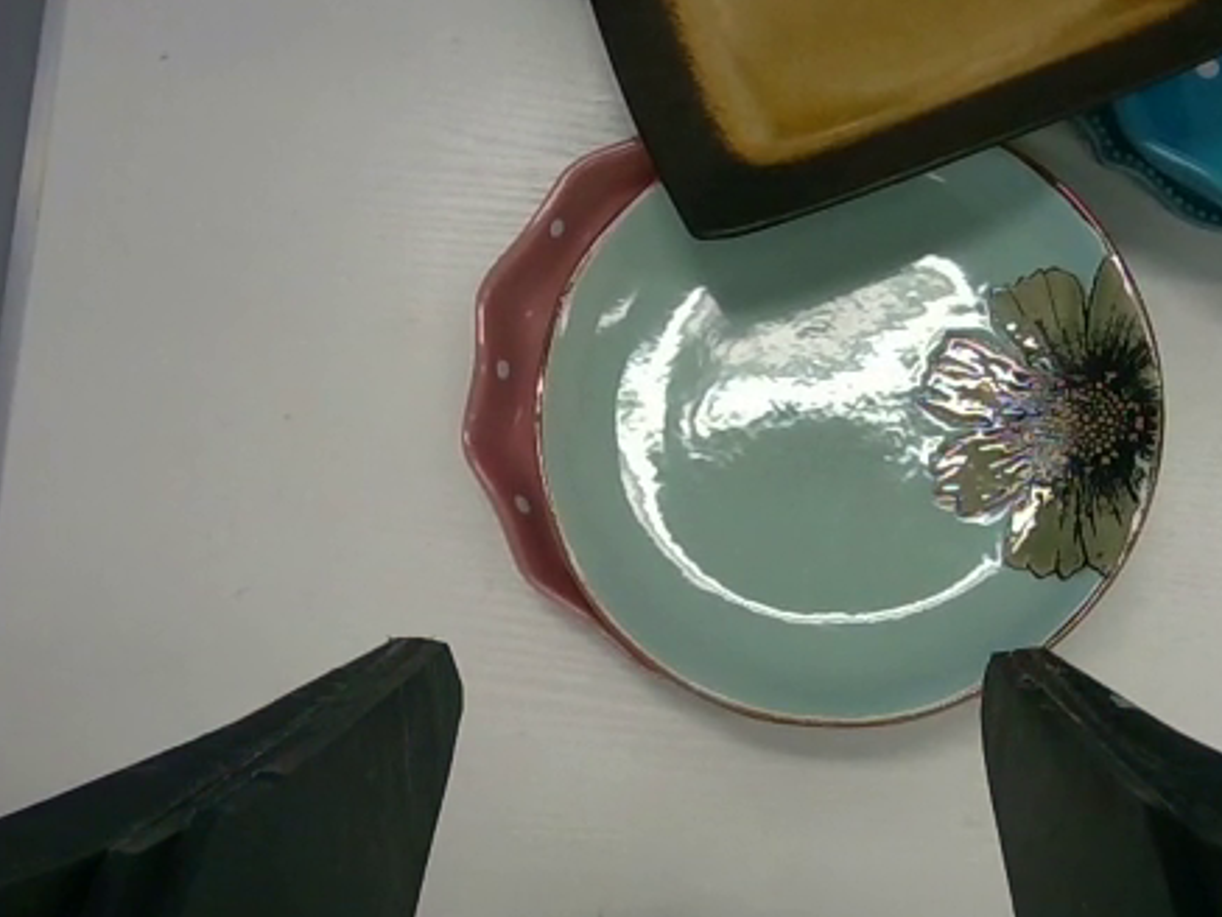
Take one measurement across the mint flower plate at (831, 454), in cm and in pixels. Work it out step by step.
Real span ≈ 21.9 cm
Edge pixels: (465, 432), (1158, 442)
Span in pixels = √((1158 − 465)² + (442 − 432)²) = 693 px
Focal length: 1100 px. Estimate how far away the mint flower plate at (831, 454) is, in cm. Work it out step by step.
Distance = focal length × real span / span in pixels = 1100 × 21.9 / 693 = 34.8 cm
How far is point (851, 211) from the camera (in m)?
0.355
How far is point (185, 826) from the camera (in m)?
0.081
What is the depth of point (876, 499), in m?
0.352
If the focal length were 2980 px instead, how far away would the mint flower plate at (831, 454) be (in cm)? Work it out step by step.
Distance = focal length × real span / span in pixels = 2980 × 21.9 / 693 = 94.2 cm
